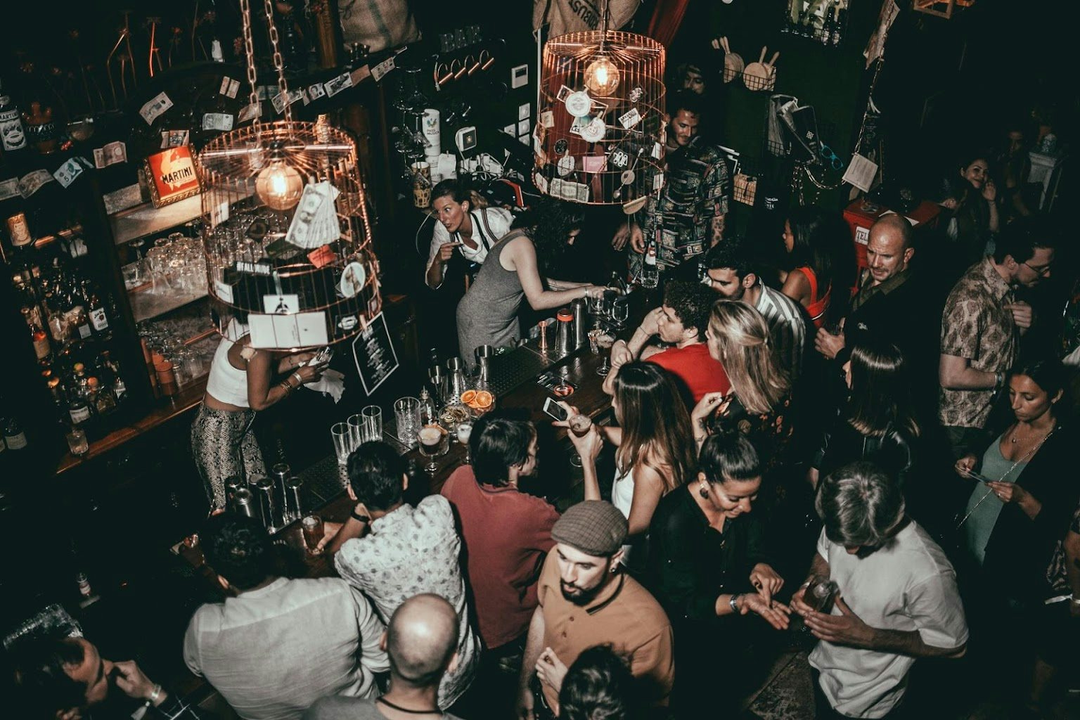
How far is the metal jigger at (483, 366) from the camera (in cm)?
457.4
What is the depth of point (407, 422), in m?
4.105
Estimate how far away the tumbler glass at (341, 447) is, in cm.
397.5
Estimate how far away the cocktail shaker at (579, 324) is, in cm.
493.8
